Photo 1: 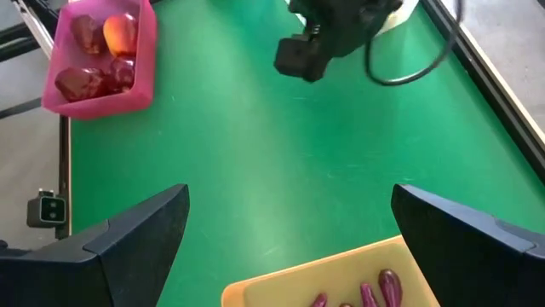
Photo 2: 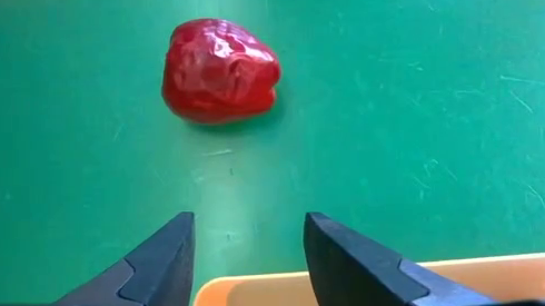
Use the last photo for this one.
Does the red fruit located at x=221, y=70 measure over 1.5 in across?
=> Yes
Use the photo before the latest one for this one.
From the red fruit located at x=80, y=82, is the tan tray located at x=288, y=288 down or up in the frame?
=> down
